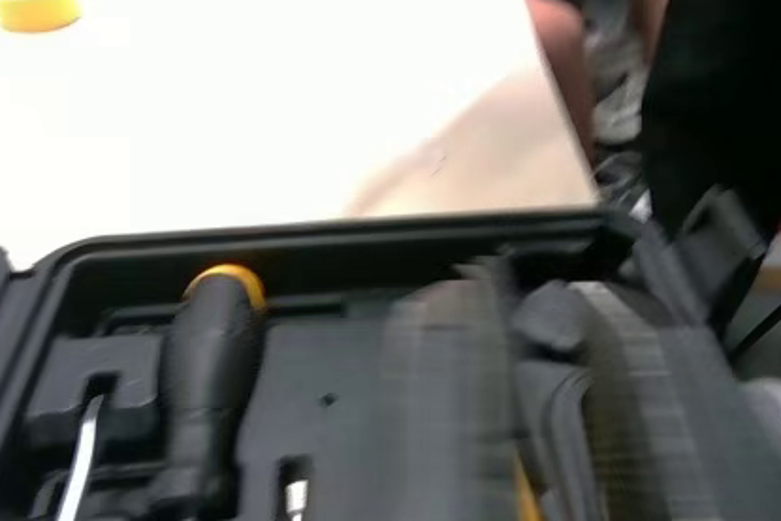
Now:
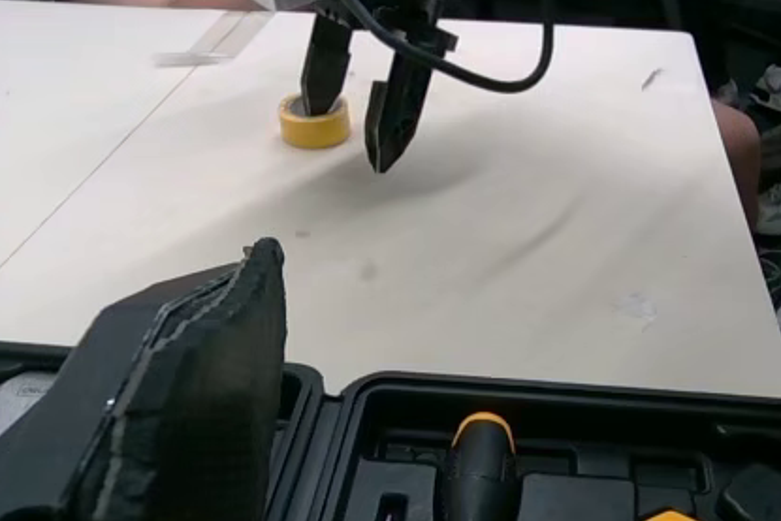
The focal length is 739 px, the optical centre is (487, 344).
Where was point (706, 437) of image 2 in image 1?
[489, 262]
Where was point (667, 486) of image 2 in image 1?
hidden
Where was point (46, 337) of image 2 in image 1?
out of view
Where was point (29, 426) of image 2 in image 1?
on the gripper
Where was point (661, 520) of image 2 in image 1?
hidden
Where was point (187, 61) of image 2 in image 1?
out of view
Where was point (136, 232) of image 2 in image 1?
out of view
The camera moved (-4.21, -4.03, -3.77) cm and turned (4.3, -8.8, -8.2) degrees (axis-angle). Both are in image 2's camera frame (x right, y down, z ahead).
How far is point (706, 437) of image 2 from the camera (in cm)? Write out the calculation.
Match in image 1: (489, 262)
Lens distortion: small
Corrected for the turn = (489, 262) rotated by (-4.3, 8.8, 8.2) degrees = (611, 326)
Shift in y = 326 - 437 = -111 px
Pixels from centre = 326 - 344 = -18 px
Depth = (focal length × move down - pixels from centre × move ahead) / shift = (739 × (-4.03) - (-18) × (-3.77)) / (-111) = (-2978.17 - 67.86) / (-111) = -3046.03 / (-111) = 27.4 cm
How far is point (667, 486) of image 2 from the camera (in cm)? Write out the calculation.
Match in image 1: hidden, so can't triangulate
Estimated depth ≈ 27.2 cm
